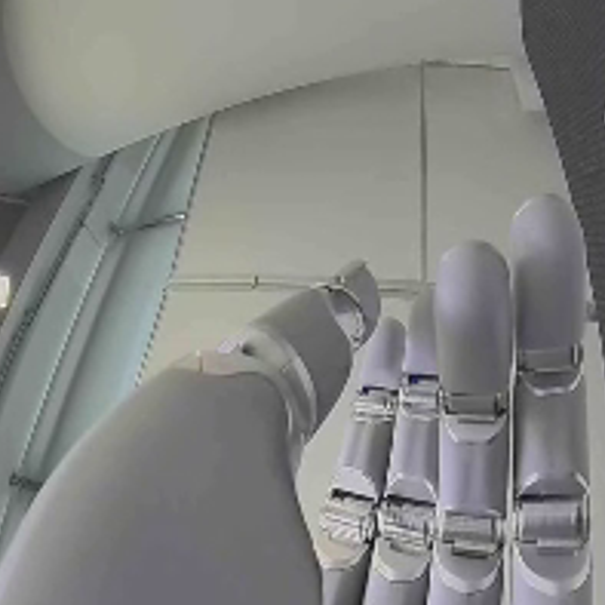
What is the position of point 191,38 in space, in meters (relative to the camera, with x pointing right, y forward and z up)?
(-0.323, 1.215, 0.669)

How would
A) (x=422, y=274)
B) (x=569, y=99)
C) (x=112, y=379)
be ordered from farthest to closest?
(x=112, y=379)
(x=422, y=274)
(x=569, y=99)

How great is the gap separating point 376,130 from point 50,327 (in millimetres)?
1595

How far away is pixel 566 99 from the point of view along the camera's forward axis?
18.92 inches

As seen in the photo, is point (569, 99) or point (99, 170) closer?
point (569, 99)

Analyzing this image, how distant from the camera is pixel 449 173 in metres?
1.360

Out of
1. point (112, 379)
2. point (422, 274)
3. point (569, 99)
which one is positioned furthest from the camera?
point (112, 379)

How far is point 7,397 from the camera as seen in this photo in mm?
1572

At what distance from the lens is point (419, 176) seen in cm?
137.9

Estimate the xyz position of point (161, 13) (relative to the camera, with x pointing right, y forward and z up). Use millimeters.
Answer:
(-409, 1173, 730)

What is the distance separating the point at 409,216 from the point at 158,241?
1.201 metres

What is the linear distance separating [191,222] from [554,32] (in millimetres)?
1304

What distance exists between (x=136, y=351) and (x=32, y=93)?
94.9 centimetres

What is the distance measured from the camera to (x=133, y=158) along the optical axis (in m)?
2.240

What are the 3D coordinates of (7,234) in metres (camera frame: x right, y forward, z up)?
(-1.506, 1.865, 0.360)

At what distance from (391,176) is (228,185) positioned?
608 mm

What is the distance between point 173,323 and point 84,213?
3.346 feet

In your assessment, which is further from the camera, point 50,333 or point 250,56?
point 50,333

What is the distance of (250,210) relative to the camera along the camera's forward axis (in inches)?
59.20

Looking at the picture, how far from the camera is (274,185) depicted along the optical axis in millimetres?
1529

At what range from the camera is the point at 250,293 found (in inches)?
51.98

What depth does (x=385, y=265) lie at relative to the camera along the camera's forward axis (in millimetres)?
1240
